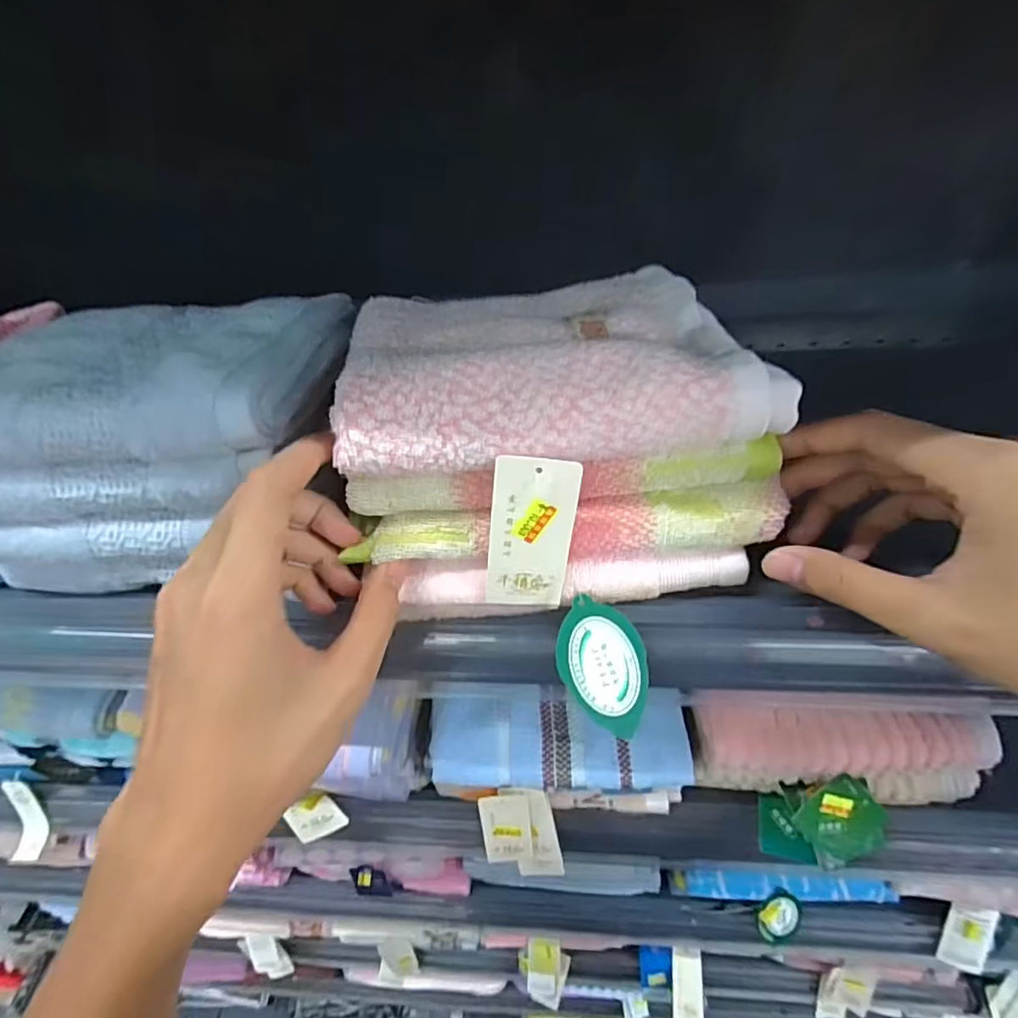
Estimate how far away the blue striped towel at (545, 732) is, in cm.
40.8
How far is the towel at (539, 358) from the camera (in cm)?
28.1
